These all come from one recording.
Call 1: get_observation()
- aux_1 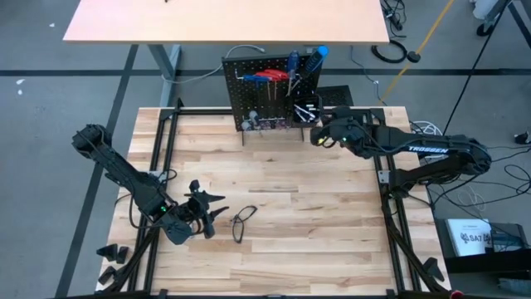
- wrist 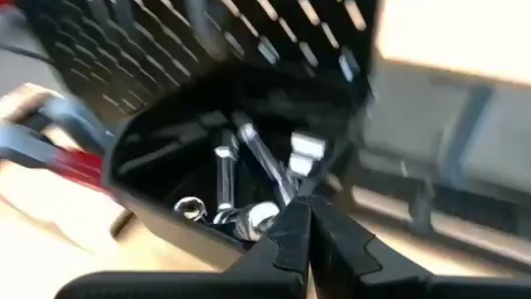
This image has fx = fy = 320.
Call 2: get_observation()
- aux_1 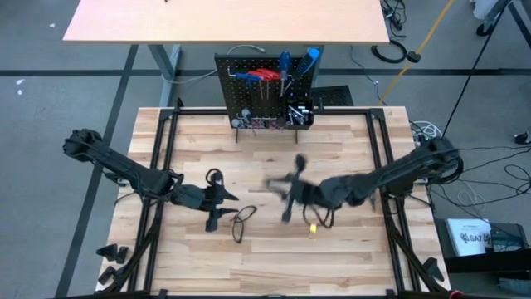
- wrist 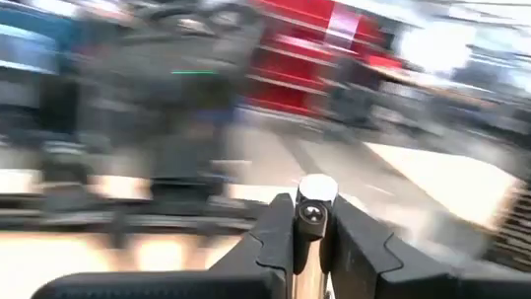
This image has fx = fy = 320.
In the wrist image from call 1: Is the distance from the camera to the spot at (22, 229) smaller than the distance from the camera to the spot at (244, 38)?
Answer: no
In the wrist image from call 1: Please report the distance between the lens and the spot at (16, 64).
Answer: It's roughly 259.5 centimeters from the lens.
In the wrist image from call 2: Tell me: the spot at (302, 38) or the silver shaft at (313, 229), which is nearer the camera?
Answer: I'd say the silver shaft at (313, 229).
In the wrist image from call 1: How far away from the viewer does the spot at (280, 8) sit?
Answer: The depth is 17.7 centimeters.
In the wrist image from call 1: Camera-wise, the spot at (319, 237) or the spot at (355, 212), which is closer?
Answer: The spot at (319, 237), I think.
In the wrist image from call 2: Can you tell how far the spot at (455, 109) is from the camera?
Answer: It's roughly 367.1 centimeters from the lens.
